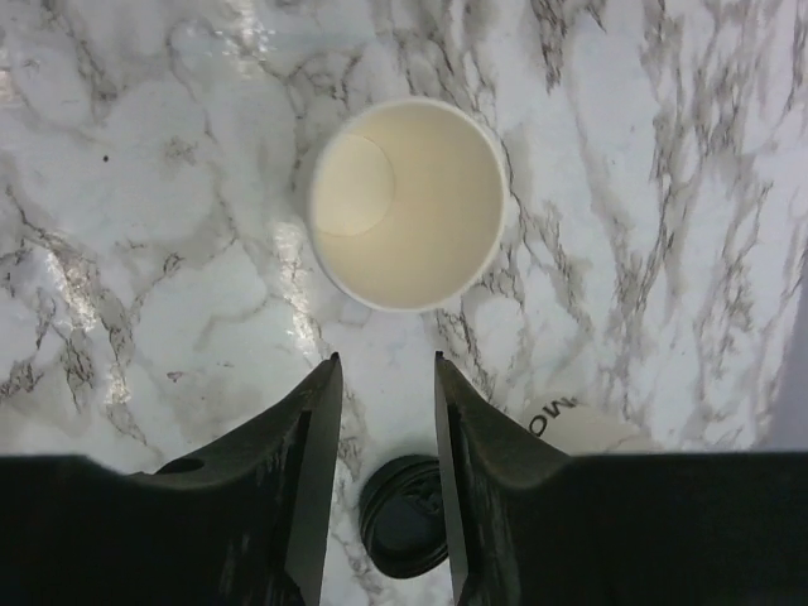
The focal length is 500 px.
Input: find the forward offset of the round black lid from the fingertips along the approach axis
Report lengths in inches. Reply in plain English.
Output: Roughly 1.5 in.
